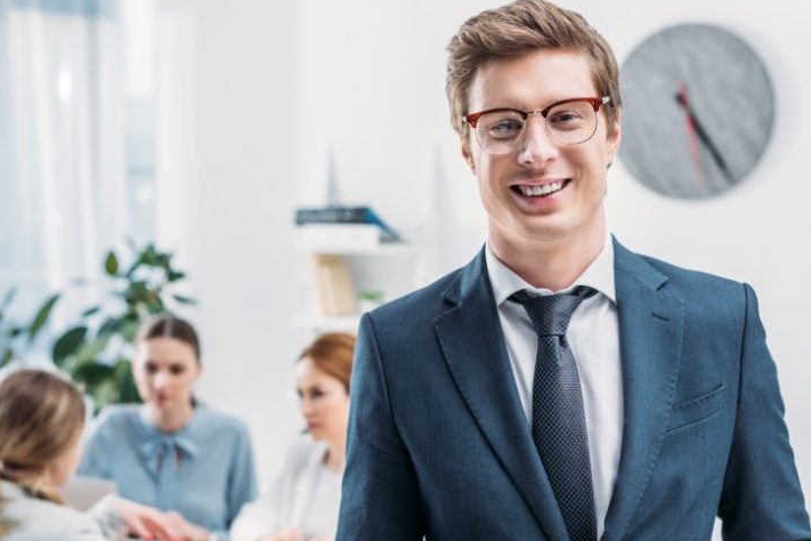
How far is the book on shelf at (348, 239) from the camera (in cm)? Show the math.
Edges: (300, 245), (388, 243)
True span ≈ 33.6 cm
Span in the image = √((388 − 300)² + (245 − 243)²) = 88 px
Focal length ≈ 1140 px
Distance from the camera = focal length × true span / span in the image = 1140 × 33.6 / 88 = 435.3 cm
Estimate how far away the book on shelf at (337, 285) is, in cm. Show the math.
Edges: (327, 253), (340, 316)
True span ≈ 25.2 cm
Span in the image = √((340 − 327)² + (316 − 253)²) = 64 px
Distance from the camera = focal length × true span / span in the image = 1140 × 25.2 / 64 = 448.9 cm
